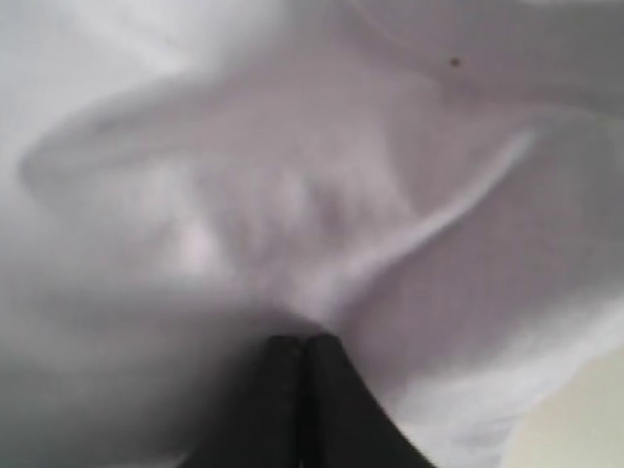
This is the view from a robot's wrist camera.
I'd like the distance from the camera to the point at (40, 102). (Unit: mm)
roughly 102mm
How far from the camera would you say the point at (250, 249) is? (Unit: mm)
roughly 116mm
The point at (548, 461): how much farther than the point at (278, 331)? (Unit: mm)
roughly 30mm
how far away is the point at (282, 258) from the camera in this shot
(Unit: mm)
roughly 118mm
